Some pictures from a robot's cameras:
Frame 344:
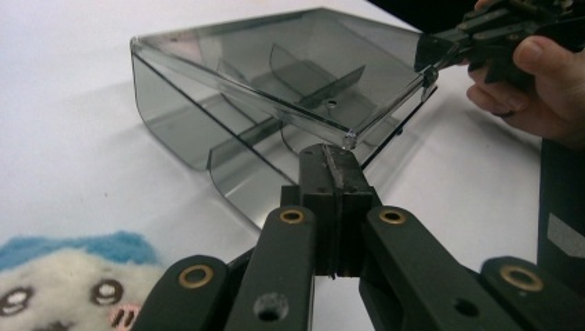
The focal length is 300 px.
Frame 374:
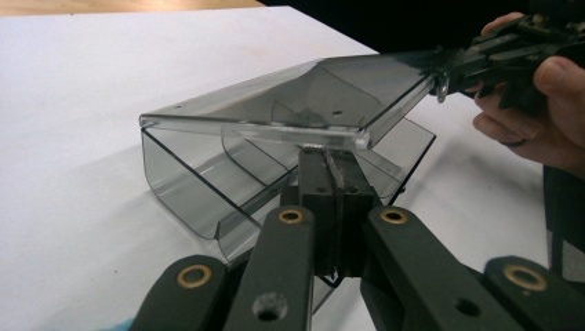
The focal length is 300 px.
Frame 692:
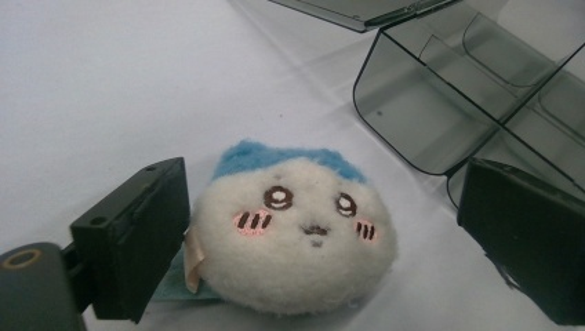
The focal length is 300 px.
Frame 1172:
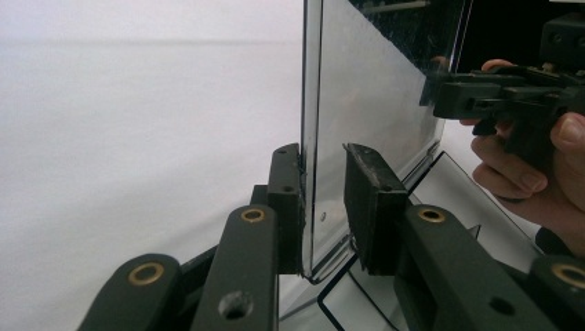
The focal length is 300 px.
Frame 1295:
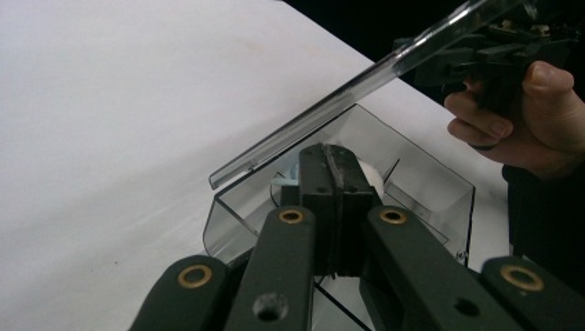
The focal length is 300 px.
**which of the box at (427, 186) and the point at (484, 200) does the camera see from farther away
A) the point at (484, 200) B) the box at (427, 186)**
A)

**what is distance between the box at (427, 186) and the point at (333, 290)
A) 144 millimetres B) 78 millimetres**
A)

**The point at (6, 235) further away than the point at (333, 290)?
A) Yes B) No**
B)

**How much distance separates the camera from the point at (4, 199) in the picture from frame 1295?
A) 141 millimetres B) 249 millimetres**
A)

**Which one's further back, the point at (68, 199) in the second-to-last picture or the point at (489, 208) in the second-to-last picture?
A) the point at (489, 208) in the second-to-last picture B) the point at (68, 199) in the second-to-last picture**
A)

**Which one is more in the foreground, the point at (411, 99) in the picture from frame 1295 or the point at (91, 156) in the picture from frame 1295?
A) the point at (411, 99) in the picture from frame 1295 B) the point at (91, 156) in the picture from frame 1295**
B)

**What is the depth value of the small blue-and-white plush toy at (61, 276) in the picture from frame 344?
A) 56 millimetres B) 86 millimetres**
B)

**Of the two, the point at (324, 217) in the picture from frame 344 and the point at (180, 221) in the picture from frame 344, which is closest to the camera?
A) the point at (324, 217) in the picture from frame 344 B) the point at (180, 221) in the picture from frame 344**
A)

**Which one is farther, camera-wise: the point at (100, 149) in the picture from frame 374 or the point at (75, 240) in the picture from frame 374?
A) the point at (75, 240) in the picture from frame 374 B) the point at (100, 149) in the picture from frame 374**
B)

